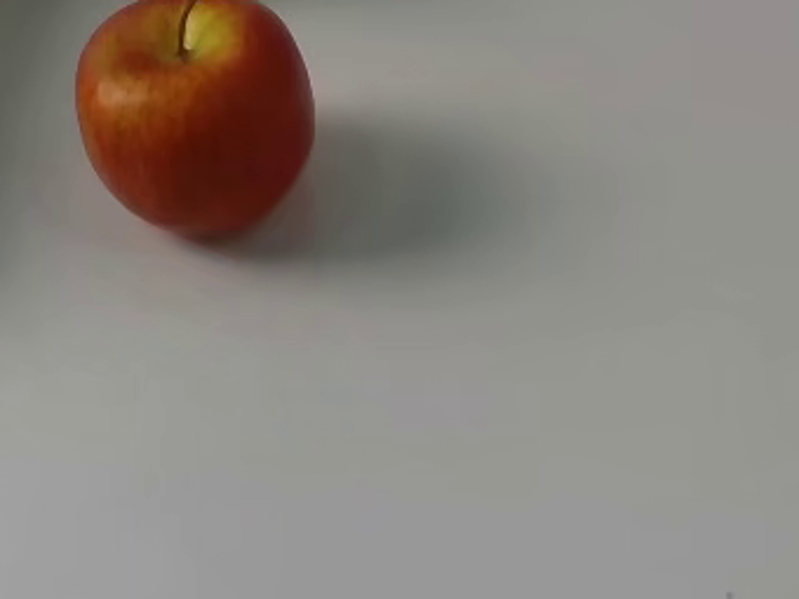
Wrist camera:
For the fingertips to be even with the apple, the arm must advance 321 millimeters.
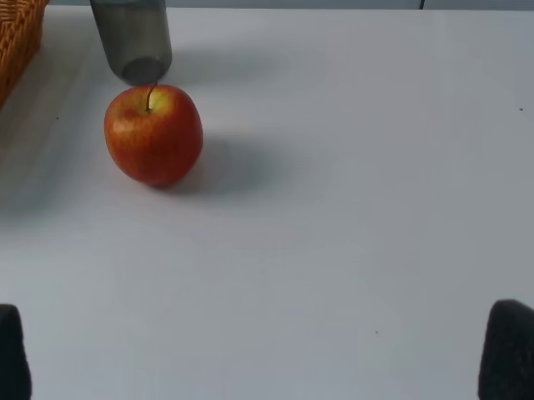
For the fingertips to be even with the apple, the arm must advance 322 millimeters.
